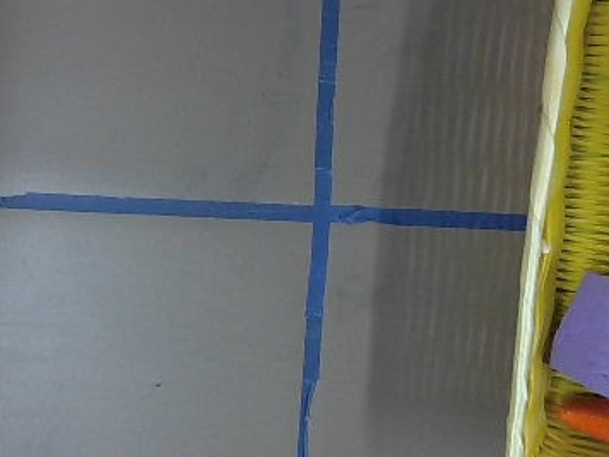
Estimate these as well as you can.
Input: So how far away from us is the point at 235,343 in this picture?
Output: Close to 0.490m.
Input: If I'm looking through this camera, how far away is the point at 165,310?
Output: About 0.486m.
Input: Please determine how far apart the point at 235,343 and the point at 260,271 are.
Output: They're about 0.048m apart.
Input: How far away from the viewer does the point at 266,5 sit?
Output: I'd say 0.461m.
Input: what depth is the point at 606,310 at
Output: Somewhere near 0.439m.
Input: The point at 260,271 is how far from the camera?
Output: Maybe 0.484m.
